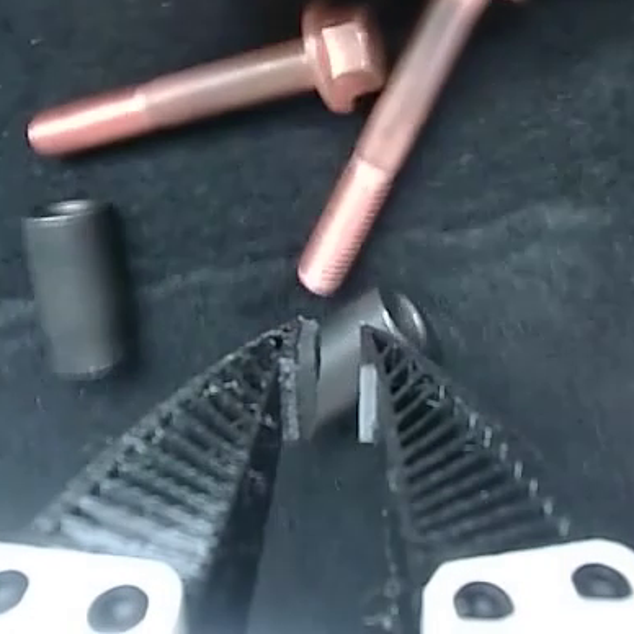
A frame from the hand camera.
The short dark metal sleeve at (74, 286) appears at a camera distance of 15.5 centimetres.
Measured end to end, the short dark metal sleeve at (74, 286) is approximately 3.9 centimetres.
